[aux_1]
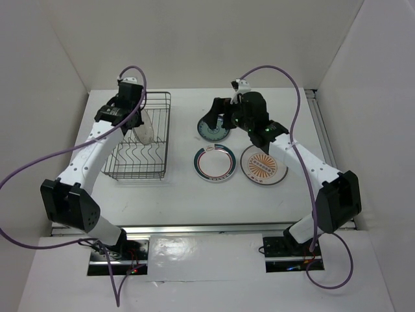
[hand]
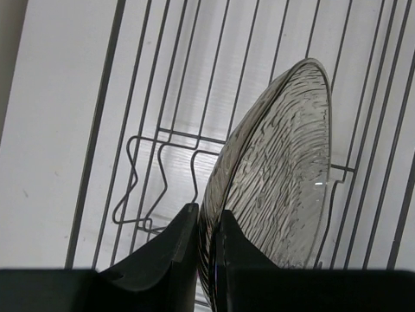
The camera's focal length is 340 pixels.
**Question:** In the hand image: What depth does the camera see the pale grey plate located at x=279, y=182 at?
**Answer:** That's 15.8 cm.

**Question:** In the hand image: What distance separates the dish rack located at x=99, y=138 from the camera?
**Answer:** Around 40.2 cm.

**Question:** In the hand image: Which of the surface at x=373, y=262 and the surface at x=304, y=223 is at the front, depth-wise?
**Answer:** The surface at x=304, y=223 is closer.

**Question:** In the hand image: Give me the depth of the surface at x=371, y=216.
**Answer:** The surface at x=371, y=216 sits about 34.0 cm away.

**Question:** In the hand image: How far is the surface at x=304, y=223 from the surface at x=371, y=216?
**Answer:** It's about 18.2 cm.

